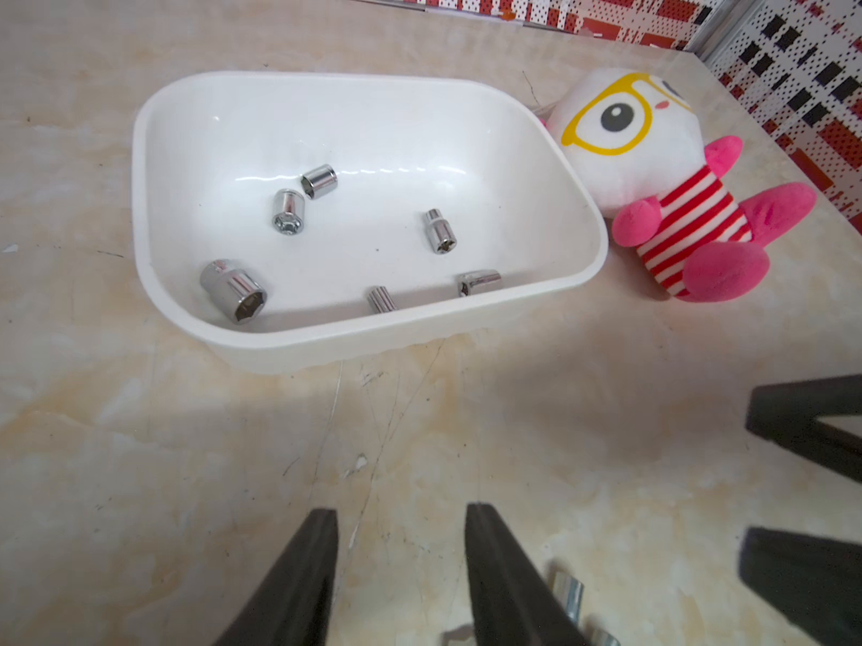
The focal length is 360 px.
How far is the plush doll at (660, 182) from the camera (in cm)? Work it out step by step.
Actual span ~ 18.1 cm
Edge pixels: (554, 105), (769, 261)
Span in pixels = sqrt((769 - 554)**2 + (261 - 105)**2) = 266 px
Distance = focal length * actual span / span in pixels = 360 * 18.1 / 266 = 24.5 cm
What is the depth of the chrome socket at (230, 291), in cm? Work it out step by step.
Actual span ~ 2.3 cm
Edge pixels: (216, 306), (248, 274)
Span in pixels = sqrt((248 - 216)**2 + (306 - 274)**2) = 45 px
Distance = focal length * actual span / span in pixels = 360 * 2.3 / 45 = 18.4 cm
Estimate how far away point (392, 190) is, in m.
0.281
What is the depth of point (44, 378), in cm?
17.8
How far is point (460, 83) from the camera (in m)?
0.255
